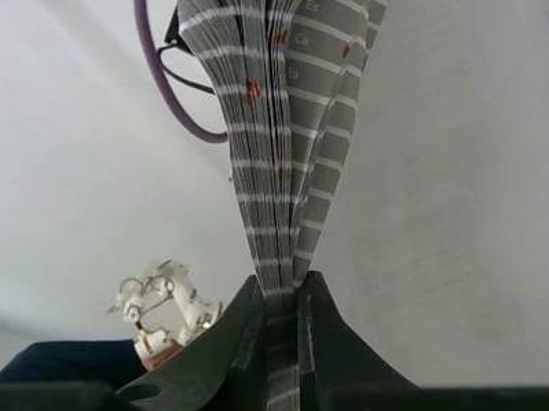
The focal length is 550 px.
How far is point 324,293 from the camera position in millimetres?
122

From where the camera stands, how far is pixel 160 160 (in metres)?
1.334

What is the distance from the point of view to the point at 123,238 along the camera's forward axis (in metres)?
1.704

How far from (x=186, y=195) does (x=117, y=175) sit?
182 millimetres

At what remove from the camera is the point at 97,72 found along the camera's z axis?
44.10 inches

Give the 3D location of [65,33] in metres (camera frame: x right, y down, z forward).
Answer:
(-0.392, -0.323, 1.047)

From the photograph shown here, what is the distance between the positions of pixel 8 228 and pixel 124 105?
895mm

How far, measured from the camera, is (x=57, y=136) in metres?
1.346

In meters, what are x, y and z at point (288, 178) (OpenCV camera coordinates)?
(0.003, -0.006, 0.119)

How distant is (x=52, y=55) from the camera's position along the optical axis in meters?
1.107

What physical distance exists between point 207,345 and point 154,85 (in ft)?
3.562

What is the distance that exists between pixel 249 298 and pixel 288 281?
11 mm

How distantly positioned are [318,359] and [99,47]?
1.079 meters

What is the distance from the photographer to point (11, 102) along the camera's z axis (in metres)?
1.269

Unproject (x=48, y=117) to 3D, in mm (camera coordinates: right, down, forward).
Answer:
(-518, -203, 1285)

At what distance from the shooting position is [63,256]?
192.0 centimetres

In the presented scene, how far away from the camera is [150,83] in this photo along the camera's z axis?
1112 millimetres

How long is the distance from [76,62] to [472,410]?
3.904ft
